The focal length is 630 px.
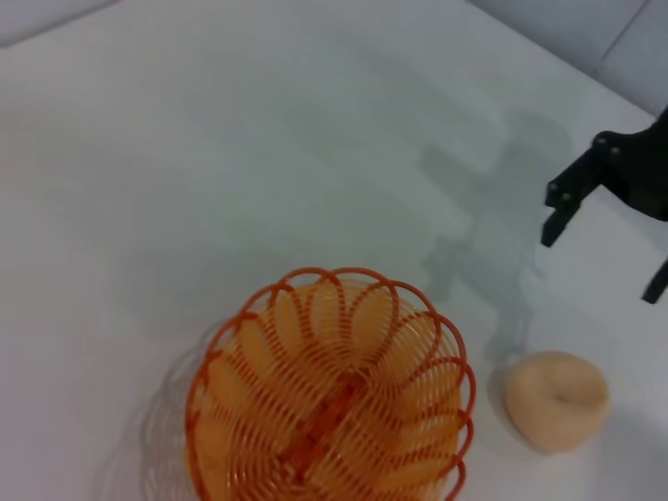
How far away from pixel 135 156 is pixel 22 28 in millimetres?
137

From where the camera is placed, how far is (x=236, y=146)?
18.40 inches

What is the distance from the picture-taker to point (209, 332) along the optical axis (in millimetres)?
360

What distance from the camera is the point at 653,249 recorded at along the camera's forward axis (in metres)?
0.602

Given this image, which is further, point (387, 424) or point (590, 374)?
point (590, 374)

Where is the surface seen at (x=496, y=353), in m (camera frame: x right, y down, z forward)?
(0.115, 0.068, 0.435)

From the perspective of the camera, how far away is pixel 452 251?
48.6 centimetres

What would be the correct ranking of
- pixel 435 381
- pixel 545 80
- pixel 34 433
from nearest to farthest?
1. pixel 34 433
2. pixel 435 381
3. pixel 545 80

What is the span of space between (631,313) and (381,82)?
0.301 m

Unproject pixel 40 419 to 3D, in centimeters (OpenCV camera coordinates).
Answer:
(-13.3, 7.7, 29.7)

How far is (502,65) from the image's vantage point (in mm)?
736

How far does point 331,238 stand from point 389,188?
8.8cm

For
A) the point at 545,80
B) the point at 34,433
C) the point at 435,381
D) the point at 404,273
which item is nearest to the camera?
the point at 34,433

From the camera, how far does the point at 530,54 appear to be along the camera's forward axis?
0.785 m

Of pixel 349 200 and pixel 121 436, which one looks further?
pixel 349 200

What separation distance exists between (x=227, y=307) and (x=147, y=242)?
0.062 metres

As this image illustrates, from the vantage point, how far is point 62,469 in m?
0.287

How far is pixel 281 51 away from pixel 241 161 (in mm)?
165

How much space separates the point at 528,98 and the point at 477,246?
28.2 cm

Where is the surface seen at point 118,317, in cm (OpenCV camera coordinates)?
(-11.2, 3.5, 34.4)

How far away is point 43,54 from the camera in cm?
45.2

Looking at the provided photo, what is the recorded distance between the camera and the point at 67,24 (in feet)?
1.594

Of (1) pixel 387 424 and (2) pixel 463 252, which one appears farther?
(2) pixel 463 252
